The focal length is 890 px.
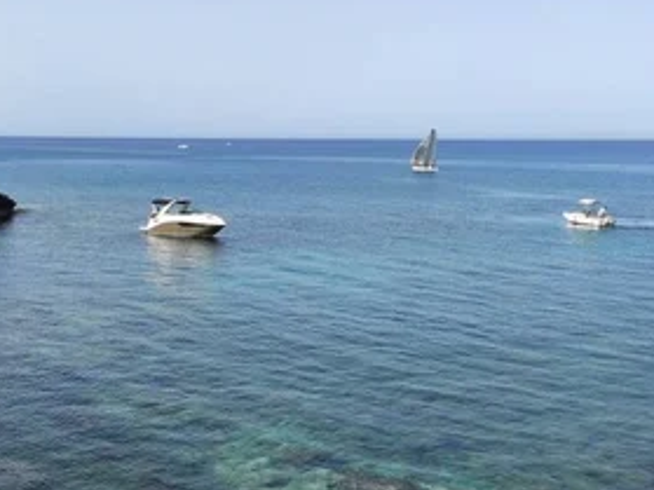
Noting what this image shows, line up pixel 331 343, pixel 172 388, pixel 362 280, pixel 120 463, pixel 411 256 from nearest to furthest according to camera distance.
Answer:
pixel 120 463, pixel 172 388, pixel 331 343, pixel 362 280, pixel 411 256

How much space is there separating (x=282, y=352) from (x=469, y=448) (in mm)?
13442

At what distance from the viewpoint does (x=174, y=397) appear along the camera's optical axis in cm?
3339

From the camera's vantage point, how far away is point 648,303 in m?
54.8

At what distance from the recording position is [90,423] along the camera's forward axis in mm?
29706

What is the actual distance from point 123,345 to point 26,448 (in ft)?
46.0

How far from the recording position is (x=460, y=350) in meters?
41.6

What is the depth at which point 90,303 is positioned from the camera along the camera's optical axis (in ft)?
167

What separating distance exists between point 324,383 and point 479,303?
774 inches

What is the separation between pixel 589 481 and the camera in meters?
27.4

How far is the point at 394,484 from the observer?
26067 mm

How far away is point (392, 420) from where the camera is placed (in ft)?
104

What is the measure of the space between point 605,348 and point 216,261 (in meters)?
33.4

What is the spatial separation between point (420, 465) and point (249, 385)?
9.80 meters

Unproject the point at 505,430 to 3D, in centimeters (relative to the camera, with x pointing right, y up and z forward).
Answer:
(601, -637, 3100)

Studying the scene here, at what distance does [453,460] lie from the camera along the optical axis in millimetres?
28171

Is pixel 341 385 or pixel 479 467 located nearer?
pixel 479 467

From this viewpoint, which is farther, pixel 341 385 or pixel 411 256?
pixel 411 256

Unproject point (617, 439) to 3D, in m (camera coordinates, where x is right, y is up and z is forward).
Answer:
(9.70, -6.62, 31.01)

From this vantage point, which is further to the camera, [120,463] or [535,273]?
[535,273]

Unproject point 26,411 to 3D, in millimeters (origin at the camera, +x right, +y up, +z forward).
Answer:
(-10728, -5968, 30531)

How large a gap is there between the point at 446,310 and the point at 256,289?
12686mm

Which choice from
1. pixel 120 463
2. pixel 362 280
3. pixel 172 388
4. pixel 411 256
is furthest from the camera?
pixel 411 256
